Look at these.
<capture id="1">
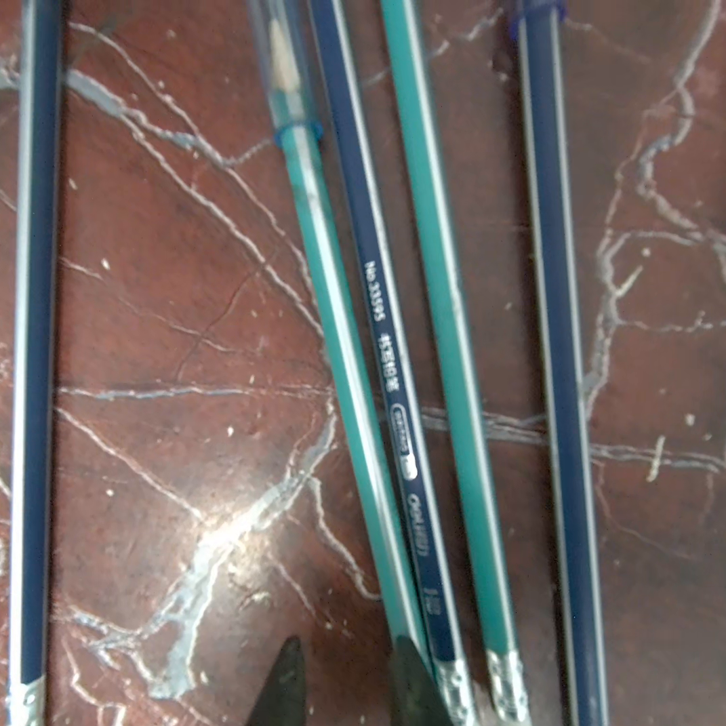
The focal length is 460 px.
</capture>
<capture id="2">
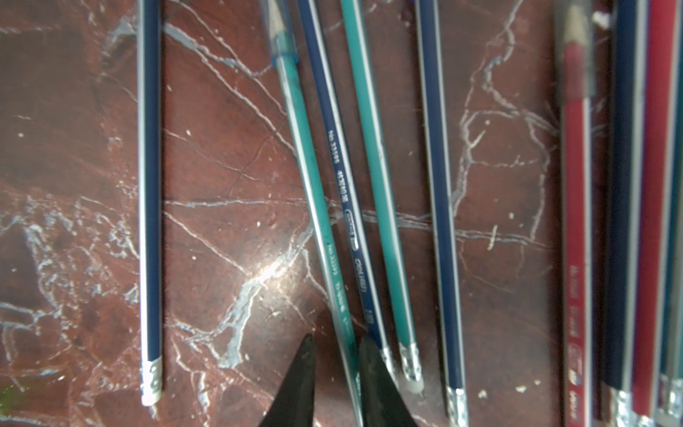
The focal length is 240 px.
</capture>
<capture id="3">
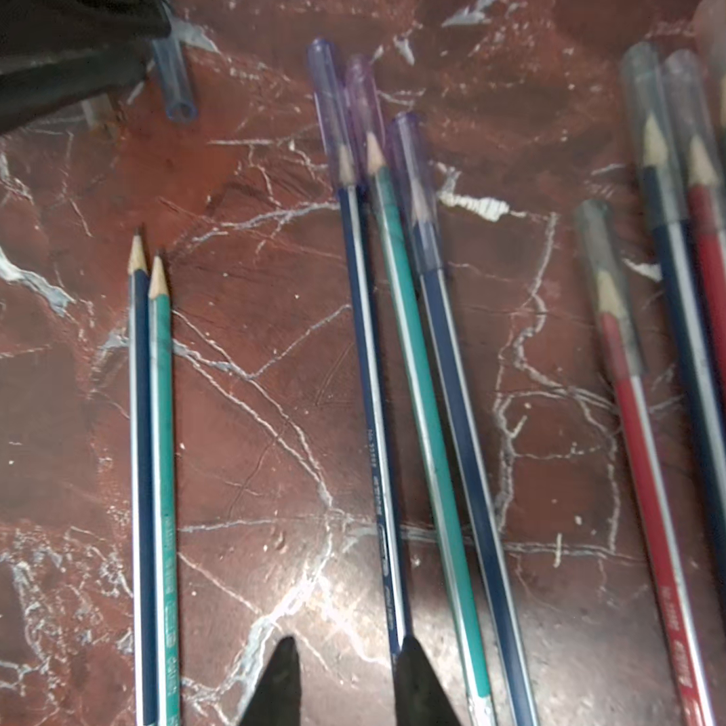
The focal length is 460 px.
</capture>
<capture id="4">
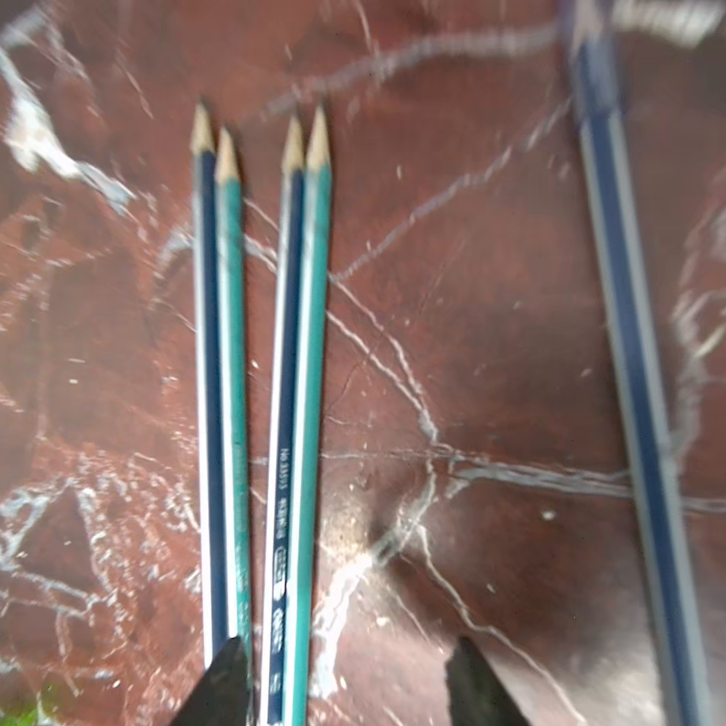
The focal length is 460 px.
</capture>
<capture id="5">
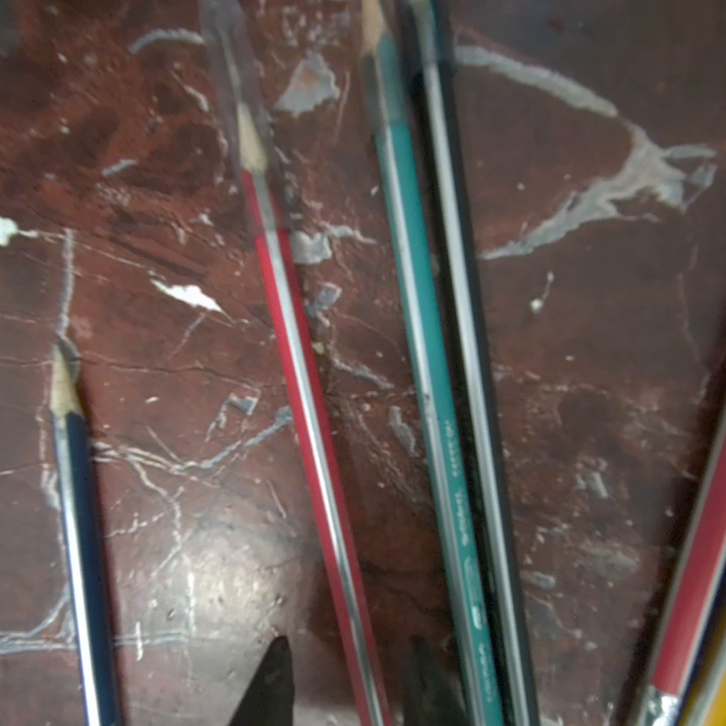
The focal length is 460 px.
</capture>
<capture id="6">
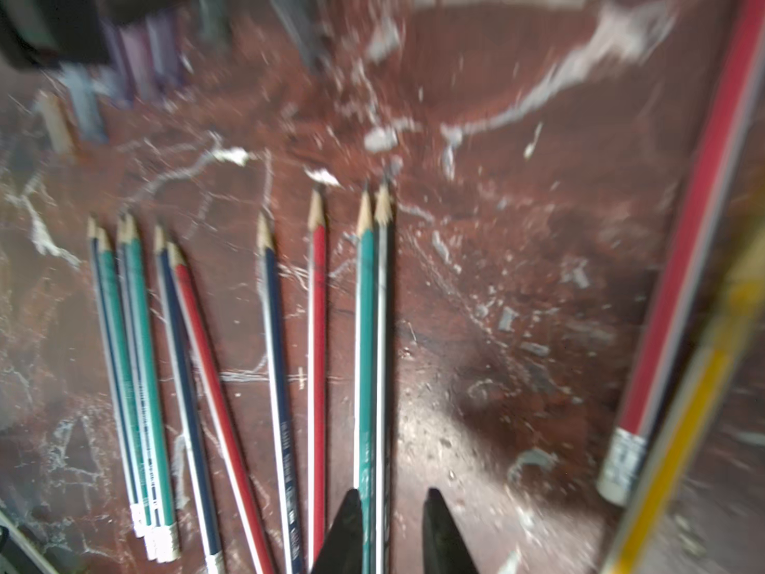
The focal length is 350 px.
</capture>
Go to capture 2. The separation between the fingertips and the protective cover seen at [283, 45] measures 4 in.
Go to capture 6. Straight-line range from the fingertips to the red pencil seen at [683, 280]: 4 in.
